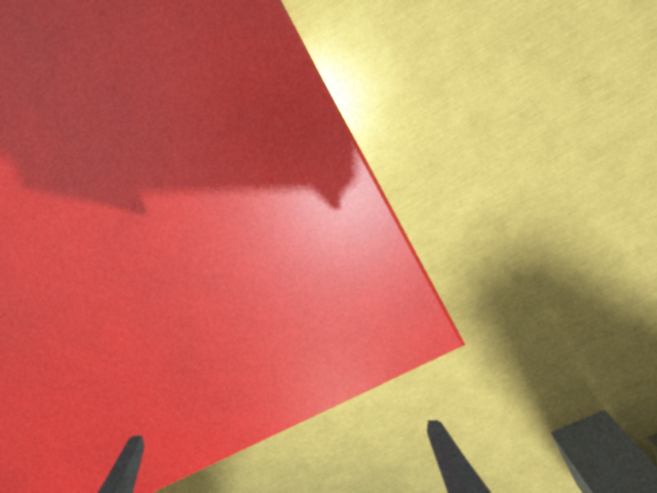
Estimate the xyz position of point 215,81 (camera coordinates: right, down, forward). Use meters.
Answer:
(-0.047, -0.068, 0.191)

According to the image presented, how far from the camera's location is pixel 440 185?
3.269 feet

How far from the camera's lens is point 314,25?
861 mm

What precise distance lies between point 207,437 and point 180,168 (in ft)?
0.499

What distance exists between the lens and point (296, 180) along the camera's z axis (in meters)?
0.209

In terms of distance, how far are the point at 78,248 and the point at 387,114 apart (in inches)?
31.47

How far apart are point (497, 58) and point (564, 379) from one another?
2.588 feet

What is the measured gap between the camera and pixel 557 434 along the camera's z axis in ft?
4.116

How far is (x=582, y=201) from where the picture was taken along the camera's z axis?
3.403 feet

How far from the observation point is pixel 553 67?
92.8 cm

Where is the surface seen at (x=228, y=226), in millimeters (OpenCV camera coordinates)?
(-47, -9, 215)

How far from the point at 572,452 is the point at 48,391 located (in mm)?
1283

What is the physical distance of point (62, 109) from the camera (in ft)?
0.621

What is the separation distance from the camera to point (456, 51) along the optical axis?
901 mm

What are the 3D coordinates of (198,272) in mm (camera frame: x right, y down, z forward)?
(-63, 13, 222)

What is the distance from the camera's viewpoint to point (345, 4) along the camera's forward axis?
0.853 metres

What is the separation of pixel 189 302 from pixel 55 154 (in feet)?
0.294

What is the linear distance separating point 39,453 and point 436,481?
4.144ft
